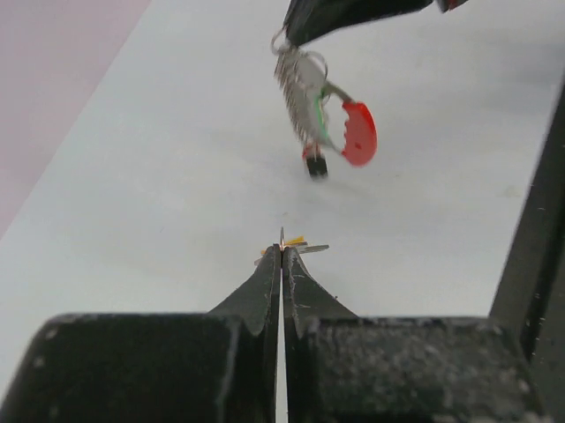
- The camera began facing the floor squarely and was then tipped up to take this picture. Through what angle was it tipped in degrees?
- 26 deg
